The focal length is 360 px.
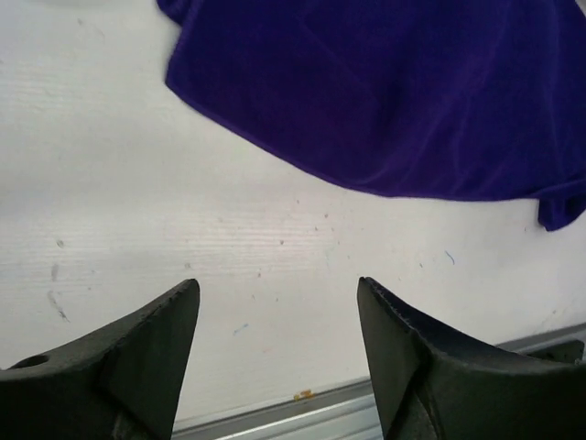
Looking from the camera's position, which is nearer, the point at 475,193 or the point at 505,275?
the point at 475,193

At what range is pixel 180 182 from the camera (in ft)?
0.935

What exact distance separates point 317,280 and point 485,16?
32.4 centimetres

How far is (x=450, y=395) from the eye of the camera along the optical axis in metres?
0.063

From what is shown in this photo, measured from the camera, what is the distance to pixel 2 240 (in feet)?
0.800

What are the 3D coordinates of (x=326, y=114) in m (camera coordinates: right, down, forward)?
(0.025, -0.098, 0.321)

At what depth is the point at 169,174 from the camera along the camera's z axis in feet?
0.919

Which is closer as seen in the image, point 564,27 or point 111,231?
point 111,231

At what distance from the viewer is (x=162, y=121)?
0.889ft

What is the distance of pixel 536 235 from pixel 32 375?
0.565m

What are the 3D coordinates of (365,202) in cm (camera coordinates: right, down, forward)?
(6.7, -2.1, 36.0)

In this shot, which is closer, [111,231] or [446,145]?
[111,231]

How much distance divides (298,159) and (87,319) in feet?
0.706

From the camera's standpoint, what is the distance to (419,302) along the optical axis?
1.374ft

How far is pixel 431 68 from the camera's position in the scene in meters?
0.354

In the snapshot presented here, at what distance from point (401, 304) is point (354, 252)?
10.08 inches

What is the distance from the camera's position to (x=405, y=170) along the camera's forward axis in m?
0.366

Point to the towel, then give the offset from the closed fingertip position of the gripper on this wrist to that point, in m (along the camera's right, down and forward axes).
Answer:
[385, 93], offset (0.090, -0.148, 0.191)
